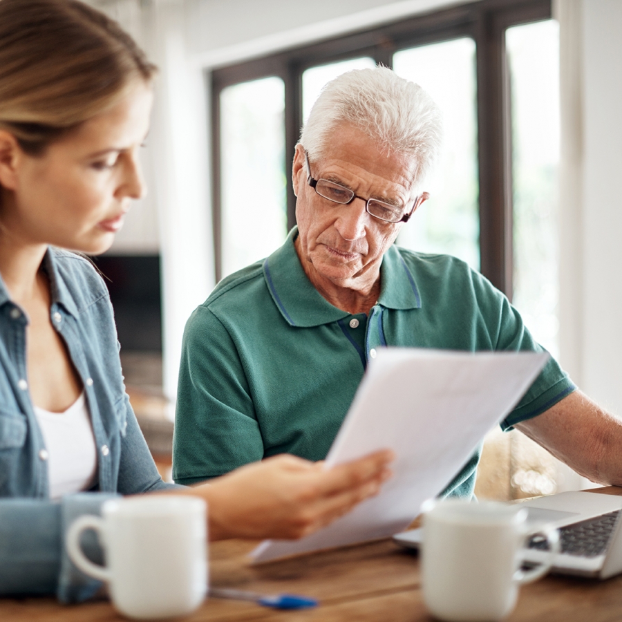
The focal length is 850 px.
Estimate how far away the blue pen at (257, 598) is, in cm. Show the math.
Edge pixels: (207, 594), (317, 604)
Actual size parallel to the image plane ≈ 9.8 cm
Size in pixels = √((317 - 207)² + (604 - 594)²) = 110 px
Distance = focal length · actual size / size in pixels = 850 · 9.8 / 110 = 75.7 cm
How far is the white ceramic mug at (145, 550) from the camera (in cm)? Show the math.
Edge pixels: (68, 553), (207, 553)
Actual size parallel to the image plane ≈ 11.3 cm
Size in pixels = 207 - 68 = 139 px
Distance = focal length · actual size / size in pixels = 850 · 11.3 / 139 = 69.1 cm
